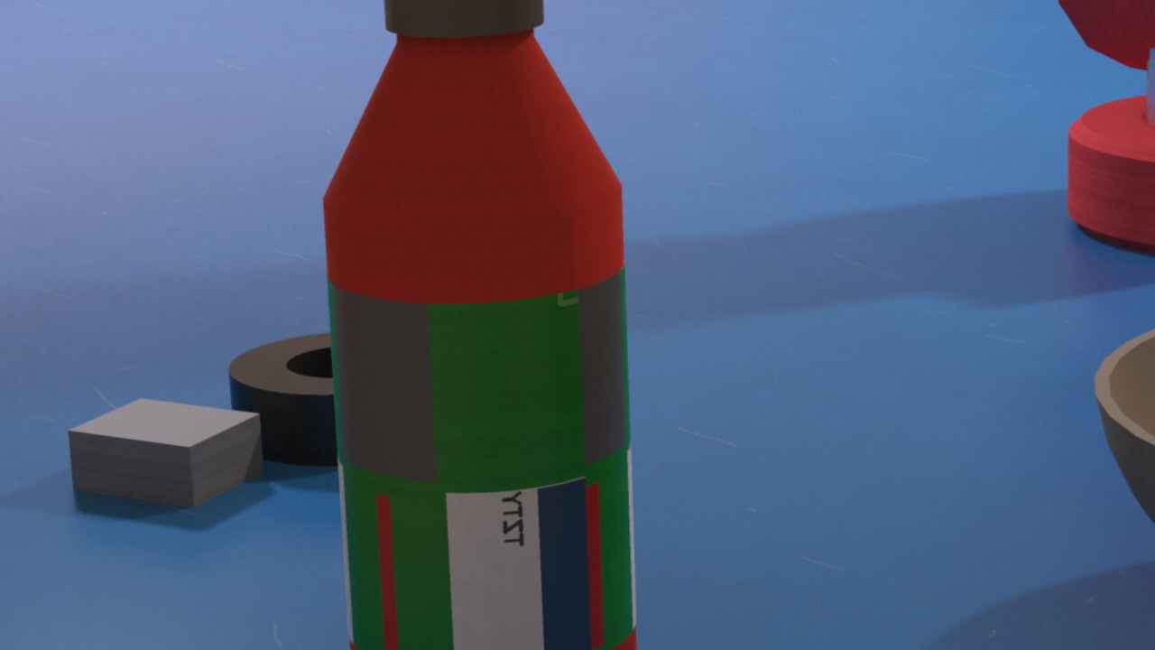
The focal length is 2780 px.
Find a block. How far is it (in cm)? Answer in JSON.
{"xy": [166, 452], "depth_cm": 68.0}
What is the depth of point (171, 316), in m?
0.863
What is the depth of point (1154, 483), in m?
0.542
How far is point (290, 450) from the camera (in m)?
0.711
